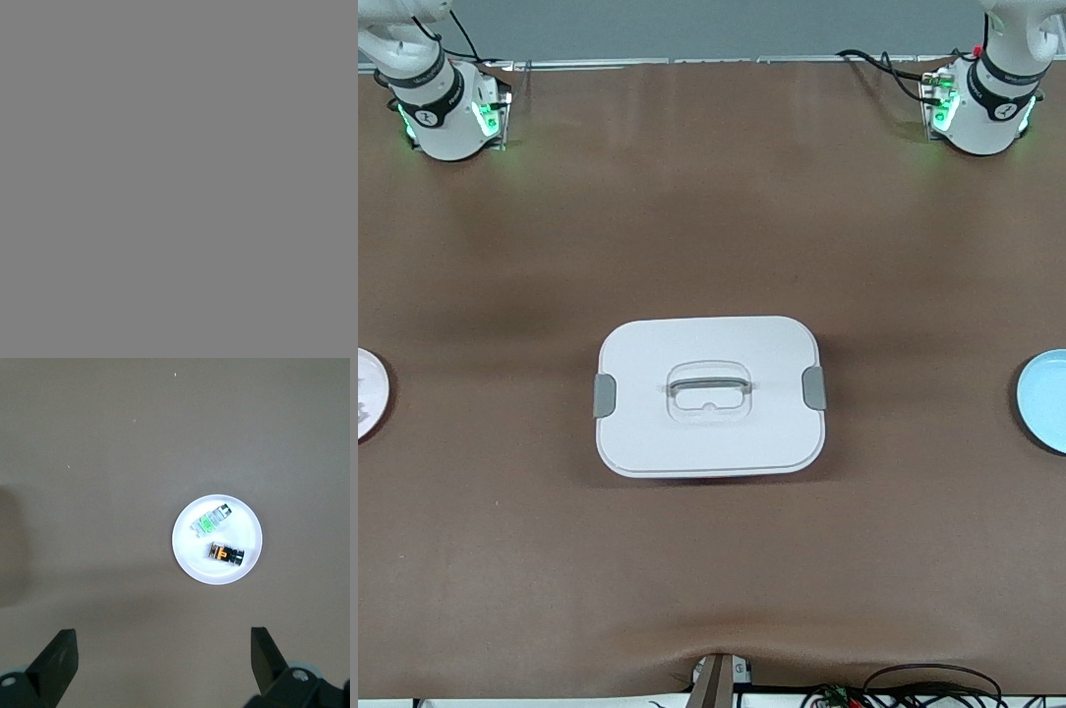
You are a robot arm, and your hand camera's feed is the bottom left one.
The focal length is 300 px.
(1) Tell me the sideways distance I'd have to cover to line up with the orange switch at (x=225, y=553). In cm, please. Digits only. Positive means right.
Solution: +9.7
(2) How far is the orange switch at (x=225, y=553) beyond where the jaws currently end, along the gripper axis? In cm, please. Digits only.
Solution: 41.6
